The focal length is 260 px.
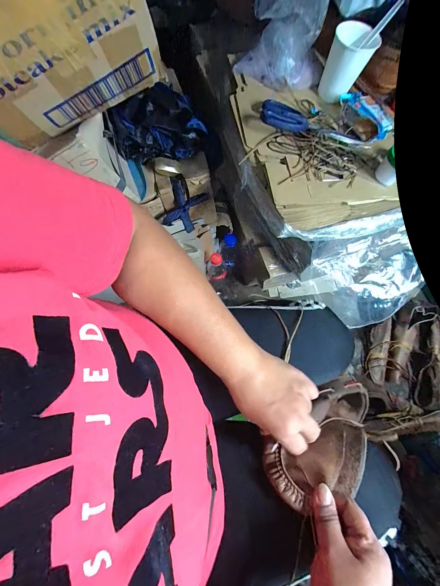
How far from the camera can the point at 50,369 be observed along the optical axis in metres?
0.129

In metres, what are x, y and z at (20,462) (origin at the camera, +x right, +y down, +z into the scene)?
(-0.087, 0.074, 0.112)

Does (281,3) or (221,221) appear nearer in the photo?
(281,3)

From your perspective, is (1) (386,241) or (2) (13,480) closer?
(2) (13,480)

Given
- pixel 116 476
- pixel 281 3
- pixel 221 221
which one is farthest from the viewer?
pixel 221 221

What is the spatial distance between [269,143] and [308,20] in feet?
0.588

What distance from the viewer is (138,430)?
6.16 inches

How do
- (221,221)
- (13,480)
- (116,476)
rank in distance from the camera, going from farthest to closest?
(221,221)
(116,476)
(13,480)

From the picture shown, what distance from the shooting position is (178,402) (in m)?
0.215

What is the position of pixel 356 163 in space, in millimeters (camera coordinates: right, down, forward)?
(225, -215, 424)

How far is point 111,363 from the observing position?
152mm

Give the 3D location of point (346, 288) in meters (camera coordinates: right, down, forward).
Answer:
(0.233, -0.008, 0.473)

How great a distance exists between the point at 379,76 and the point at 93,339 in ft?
2.061

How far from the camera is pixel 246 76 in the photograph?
46.1 cm

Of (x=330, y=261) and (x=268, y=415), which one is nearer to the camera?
(x=268, y=415)

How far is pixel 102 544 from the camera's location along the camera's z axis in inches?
4.99

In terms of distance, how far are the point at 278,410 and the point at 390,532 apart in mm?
225

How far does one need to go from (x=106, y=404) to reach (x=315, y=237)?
0.387 metres

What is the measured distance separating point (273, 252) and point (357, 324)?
10.20 inches

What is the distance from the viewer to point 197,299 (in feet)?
0.895

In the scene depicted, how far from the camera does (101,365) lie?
0.147m

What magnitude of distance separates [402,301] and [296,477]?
1.252ft

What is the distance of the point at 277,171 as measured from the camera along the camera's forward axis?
0.407 metres
